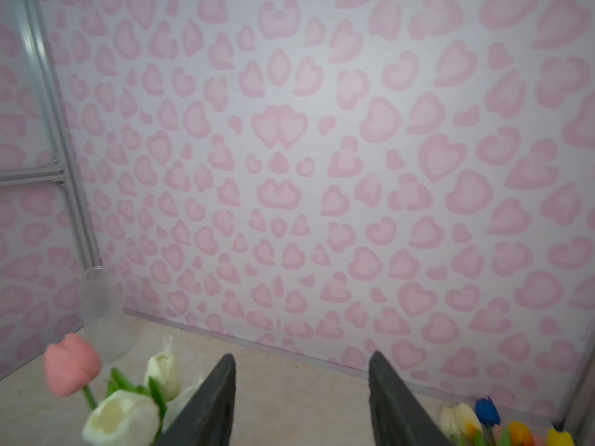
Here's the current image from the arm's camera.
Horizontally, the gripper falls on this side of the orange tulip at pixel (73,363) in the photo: right
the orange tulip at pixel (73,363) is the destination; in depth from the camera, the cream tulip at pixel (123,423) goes farther
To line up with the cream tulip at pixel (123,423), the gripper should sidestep left.
